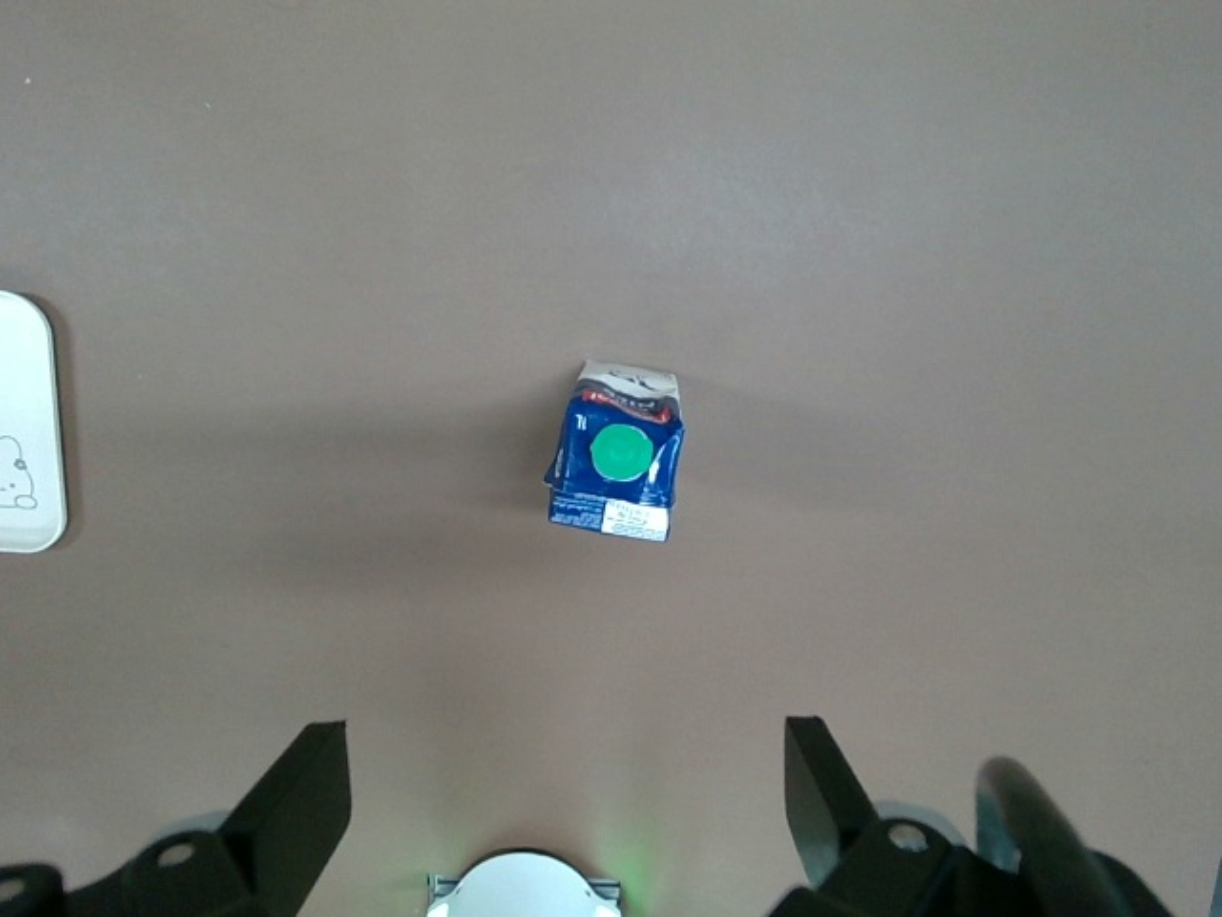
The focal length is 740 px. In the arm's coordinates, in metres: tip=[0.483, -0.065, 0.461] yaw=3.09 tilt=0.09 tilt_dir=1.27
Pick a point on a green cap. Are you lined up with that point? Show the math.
Green cap: pixel (621, 449)
Going straight down, the gripper lands at: (602, 474)
Gap right in the picture ~ 0.011 m
Gap up in the picture ~ 0.014 m
Picture right, in the arm's axes = (cos(yaw), sin(yaw)) = (cos(3.09), sin(3.09)) = (-0.999, 0.052)
Picture up, in the arm's axes = (-sin(yaw), cos(yaw)) = (-0.052, -0.999)
Move = gap right * picture right + gap up * picture up = 0.011 * (-0.999, 0.052) + 0.014 * (-0.052, -0.999) = (-0.012, -0.013) m
Goal = tip + move = (0.483, -0.065) + (-0.012, -0.013) = (0.471, -0.078) m
Length of the move = sqrt((-0.012)**2 + (-0.013)**2) = 0.018 m
Lined up (within 0.02 m)? 0.018 < 0.02, so yes
